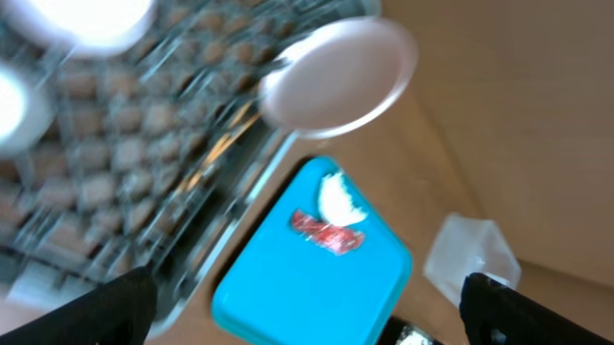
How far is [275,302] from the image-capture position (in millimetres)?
521

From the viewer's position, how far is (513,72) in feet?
1.708

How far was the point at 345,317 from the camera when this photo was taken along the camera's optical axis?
0.632 metres

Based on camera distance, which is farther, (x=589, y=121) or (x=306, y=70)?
(x=589, y=121)

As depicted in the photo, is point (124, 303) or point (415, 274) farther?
point (415, 274)

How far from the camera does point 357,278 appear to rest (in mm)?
641

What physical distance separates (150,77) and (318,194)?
0.309m

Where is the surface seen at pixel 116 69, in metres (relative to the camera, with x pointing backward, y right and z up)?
(-0.343, -0.205, 0.111)

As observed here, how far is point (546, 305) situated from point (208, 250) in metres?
1.180

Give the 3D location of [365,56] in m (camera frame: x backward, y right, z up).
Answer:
(-0.385, 0.072, 0.141)

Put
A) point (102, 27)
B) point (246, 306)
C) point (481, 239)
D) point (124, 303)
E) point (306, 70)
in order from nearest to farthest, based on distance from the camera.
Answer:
1. point (124, 303)
2. point (102, 27)
3. point (306, 70)
4. point (246, 306)
5. point (481, 239)

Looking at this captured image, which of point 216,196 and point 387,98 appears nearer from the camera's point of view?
point 387,98

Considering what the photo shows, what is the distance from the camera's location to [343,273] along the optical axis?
61.5 cm

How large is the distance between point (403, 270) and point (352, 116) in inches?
20.13

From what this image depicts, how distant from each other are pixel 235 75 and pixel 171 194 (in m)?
0.173

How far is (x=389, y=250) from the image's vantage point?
0.695 meters

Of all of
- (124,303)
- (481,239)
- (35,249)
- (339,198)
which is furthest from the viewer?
(481,239)

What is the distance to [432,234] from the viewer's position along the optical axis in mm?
803

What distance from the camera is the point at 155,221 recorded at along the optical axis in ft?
1.256

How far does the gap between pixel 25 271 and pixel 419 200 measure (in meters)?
0.697

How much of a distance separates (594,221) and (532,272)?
1.575ft

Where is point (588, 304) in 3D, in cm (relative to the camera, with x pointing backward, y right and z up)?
(-95.9, 86.3, -40.3)

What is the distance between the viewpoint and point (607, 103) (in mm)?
472
